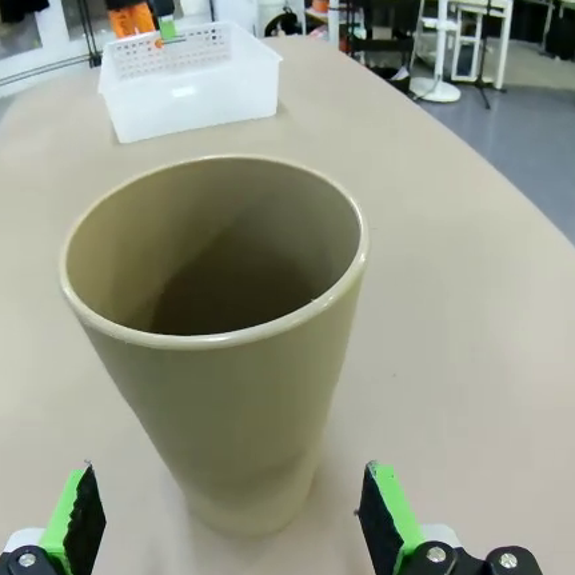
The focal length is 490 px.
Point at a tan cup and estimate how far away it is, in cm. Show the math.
Position in the image: (211, 274)
Opposite edges: (166, 463), (237, 156)
Apparent size = √((237 - 166)² + (463 - 156)²) = 315 px
True size ≈ 10.7 cm
Distance from the camera = focal length · true size / apparent size = 490 · 10.7 / 315 = 16.6 cm
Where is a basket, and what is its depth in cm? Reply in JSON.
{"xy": [214, 76], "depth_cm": 49.1}
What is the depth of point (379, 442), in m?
0.255
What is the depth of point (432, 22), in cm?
228.4
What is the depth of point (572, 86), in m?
2.894
